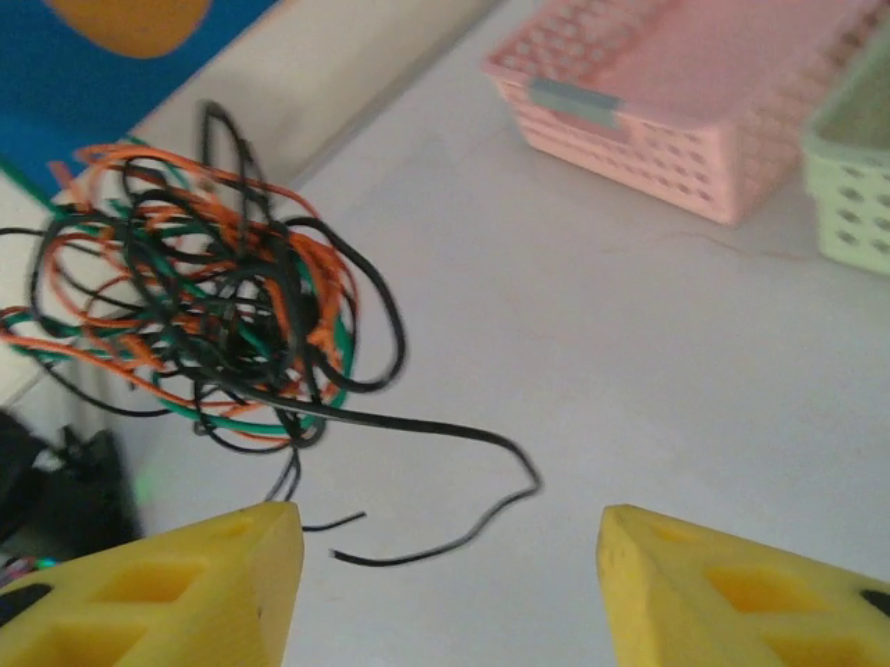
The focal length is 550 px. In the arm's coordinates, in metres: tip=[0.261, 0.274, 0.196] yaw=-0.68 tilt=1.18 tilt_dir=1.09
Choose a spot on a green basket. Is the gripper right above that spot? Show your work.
Green basket: pixel (848, 132)
Spot straight below the gripper: (641, 665)
Error right in the image ≈ 0.149 m
Error up in the image ≈ 0.201 m
Image right, in the arm's axes = (cos(yaw), sin(yaw)) = (cos(-0.68), sin(-0.68)) = (0.778, -0.629)
Image up, in the arm's axes = (-sin(yaw), cos(yaw)) = (0.629, 0.778)
Move = error right × image right + error up × image up = 0.149 × (0.778, -0.629) + 0.201 × (0.629, 0.778) = (0.242, 0.063) m
Goal = tip + move = (0.261, 0.274) + (0.242, 0.063) = (0.503, 0.337) m
Length of the move = √(0.242² + 0.063²) = 0.250 m
Lined up (within 0.02 m)? 0.250 ≥ 0.02, so no
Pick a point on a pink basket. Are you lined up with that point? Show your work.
Pink basket: pixel (682, 100)
Spot straight below the gripper: (641, 665)
Error right in the image ≈ 0.106 m
Error up in the image ≈ 0.349 m
Image right, in the arm's axes = (cos(yaw), sin(yaw)) = (cos(-0.68), sin(-0.68)) = (0.778, -0.629)
Image up, in the arm's axes = (-sin(yaw), cos(yaw)) = (0.629, 0.778)
Move = error right × image right + error up × image up = 0.106 × (0.778, -0.629) + 0.349 × (0.629, 0.778) = (0.302, 0.205) m
Goal = tip + move = (0.261, 0.274) + (0.302, 0.205) = (0.563, 0.479) m
Length of the move = √(0.302² + 0.205²) = 0.365 m
Lined up (within 0.02 m)? 0.365 ≥ 0.02, so no
